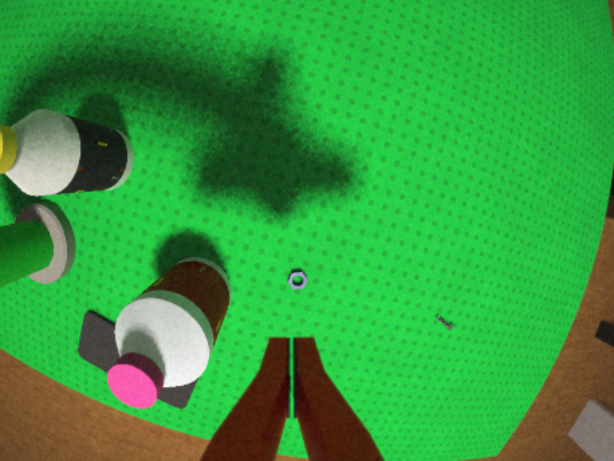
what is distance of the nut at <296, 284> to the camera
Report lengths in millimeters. It's 298 millimeters away.
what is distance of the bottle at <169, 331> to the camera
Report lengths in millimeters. It's 167 millimeters away.
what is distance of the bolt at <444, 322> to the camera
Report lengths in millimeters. It's 320 millimeters away.
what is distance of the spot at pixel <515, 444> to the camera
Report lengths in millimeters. It's 1530 millimeters away.
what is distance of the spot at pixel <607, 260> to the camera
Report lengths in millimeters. It's 1373 millimeters away.
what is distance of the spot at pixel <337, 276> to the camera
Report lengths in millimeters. It's 305 millimeters away.
